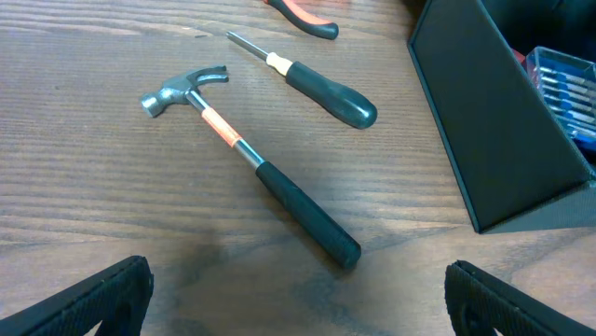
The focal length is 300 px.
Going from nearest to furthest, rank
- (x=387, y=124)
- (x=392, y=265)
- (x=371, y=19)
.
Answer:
1. (x=392, y=265)
2. (x=387, y=124)
3. (x=371, y=19)

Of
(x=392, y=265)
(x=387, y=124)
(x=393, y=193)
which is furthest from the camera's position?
(x=387, y=124)

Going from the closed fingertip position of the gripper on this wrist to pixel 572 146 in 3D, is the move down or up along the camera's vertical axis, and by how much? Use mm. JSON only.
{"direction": "up", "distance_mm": 44}

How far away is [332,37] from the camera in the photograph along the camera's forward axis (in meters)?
0.27

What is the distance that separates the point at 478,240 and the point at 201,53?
24.9 centimetres

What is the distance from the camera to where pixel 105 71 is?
0.773 feet

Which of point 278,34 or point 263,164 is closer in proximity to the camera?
point 263,164

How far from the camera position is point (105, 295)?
74 mm

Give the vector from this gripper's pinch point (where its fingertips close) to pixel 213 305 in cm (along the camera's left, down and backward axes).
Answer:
(4.6, 4.0, -6.7)

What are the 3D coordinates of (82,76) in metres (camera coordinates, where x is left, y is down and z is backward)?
(0.168, -0.072, -0.231)

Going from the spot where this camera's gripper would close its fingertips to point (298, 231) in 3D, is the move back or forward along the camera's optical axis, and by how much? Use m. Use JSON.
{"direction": "forward", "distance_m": 0.090}

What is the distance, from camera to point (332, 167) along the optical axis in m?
0.21

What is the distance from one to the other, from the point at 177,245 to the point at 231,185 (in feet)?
0.16

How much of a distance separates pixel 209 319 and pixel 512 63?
0.21 metres

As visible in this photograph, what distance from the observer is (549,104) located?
0.21 metres

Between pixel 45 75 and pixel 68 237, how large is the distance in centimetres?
13.9

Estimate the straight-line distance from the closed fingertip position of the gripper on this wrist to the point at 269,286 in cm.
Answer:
8.2

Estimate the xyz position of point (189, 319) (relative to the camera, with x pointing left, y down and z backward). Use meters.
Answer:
(0.058, 0.079, -0.158)

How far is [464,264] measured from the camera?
88 millimetres

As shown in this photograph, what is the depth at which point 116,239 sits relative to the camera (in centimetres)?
17.5

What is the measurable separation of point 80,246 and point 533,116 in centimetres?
25.2

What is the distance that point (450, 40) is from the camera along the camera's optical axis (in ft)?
0.70

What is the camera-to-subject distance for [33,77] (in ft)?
0.74

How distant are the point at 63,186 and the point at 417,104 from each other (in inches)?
10.13

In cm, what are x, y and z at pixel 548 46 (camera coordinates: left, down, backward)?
(-23.2, -11.4, -27.9)
